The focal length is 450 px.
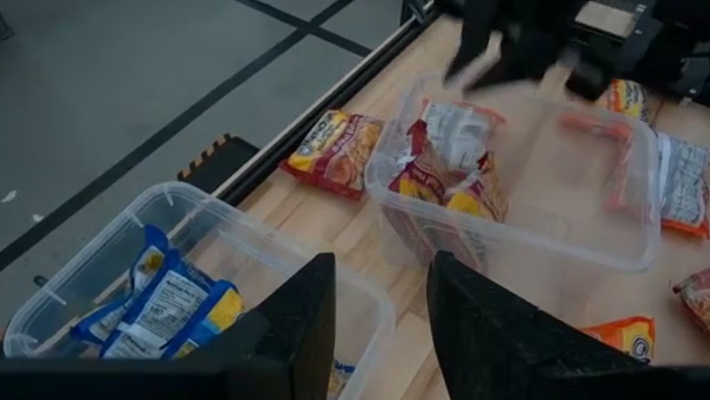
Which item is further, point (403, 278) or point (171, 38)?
point (171, 38)

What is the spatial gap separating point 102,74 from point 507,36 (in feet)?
7.400

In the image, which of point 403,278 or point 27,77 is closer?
point 403,278

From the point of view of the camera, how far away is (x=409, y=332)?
1.582 ft

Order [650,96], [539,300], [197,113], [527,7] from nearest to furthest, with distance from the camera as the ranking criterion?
[527,7], [539,300], [650,96], [197,113]

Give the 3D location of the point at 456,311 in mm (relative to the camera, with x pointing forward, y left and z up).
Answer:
(85, -19, -21)

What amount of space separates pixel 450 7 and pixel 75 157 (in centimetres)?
183.9

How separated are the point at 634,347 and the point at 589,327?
0.043 metres

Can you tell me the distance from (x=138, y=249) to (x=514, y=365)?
0.412 m

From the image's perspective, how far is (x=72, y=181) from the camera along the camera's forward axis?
68.22 inches

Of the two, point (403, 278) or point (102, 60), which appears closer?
point (403, 278)

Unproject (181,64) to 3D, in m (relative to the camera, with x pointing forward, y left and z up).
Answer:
(2.193, 0.856, 0.667)

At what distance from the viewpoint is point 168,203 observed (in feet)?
1.376

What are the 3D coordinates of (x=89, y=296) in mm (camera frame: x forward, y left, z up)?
(384, 231, -84)

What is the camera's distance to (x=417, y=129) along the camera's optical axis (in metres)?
0.491

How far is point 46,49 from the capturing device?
2.243 meters

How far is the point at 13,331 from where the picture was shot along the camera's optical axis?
13.03 inches

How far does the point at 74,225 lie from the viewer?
63.25 inches

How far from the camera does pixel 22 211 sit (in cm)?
164.0

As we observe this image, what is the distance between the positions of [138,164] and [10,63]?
41.13 inches

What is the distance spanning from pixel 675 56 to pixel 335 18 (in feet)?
6.555

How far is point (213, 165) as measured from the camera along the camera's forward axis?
5.676 ft

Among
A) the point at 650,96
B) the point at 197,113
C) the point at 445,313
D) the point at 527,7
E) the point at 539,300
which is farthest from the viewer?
the point at 197,113
